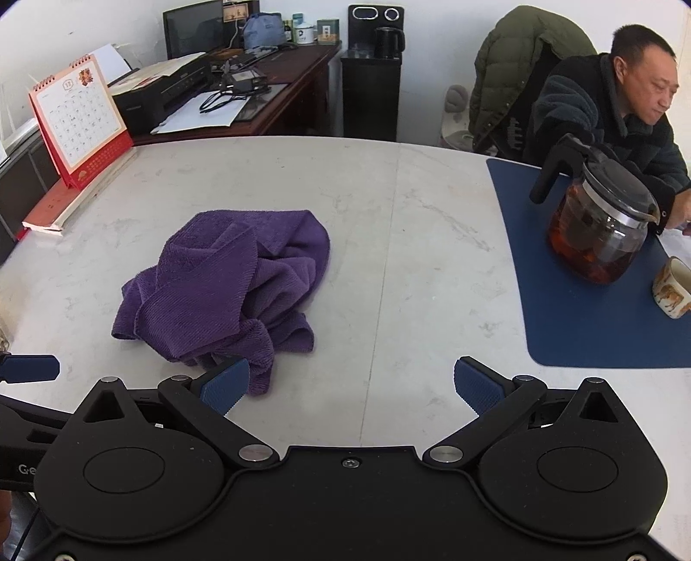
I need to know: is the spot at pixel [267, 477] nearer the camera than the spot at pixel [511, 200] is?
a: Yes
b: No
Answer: a
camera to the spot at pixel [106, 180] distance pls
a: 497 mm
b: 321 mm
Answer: a
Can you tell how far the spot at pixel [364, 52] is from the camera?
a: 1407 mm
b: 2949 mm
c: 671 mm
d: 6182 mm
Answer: a
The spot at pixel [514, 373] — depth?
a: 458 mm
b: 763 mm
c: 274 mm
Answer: c
